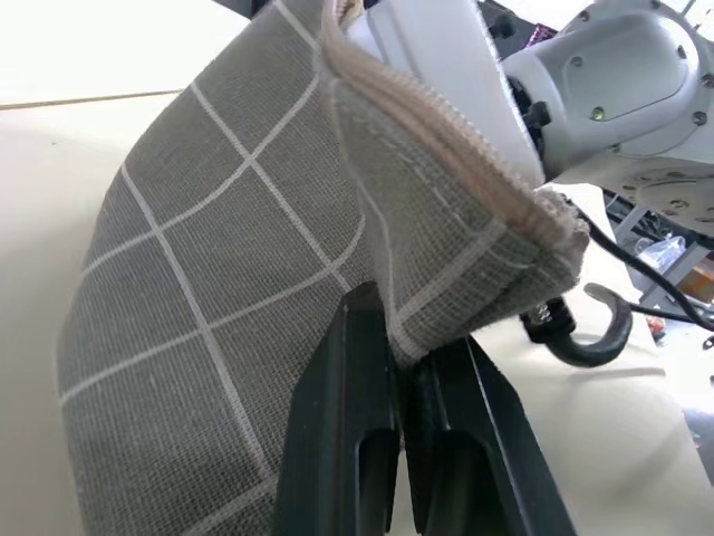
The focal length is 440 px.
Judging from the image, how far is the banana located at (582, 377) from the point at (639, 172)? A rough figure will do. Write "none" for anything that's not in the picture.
none
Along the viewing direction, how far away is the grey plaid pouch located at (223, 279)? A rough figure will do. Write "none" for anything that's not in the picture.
11 centimeters
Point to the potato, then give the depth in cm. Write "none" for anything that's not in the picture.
none
